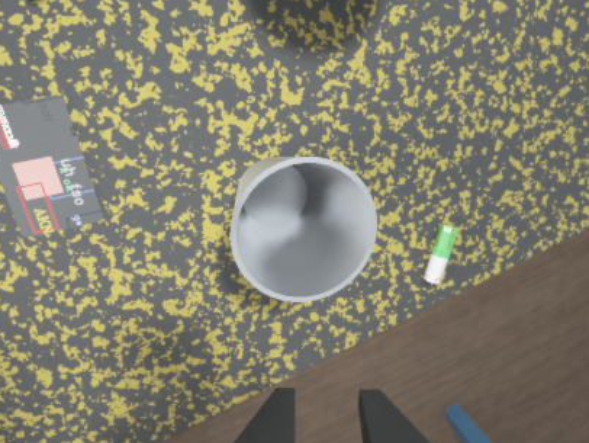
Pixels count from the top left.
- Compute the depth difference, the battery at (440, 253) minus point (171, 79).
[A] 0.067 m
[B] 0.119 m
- [A] 0.067 m
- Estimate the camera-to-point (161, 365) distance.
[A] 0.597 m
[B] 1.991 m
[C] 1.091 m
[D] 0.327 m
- [D] 0.327 m
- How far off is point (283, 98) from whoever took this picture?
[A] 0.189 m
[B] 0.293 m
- [B] 0.293 m
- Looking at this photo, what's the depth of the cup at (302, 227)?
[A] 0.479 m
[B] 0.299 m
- [B] 0.299 m
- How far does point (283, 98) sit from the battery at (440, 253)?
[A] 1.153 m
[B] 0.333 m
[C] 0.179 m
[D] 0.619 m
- [C] 0.179 m
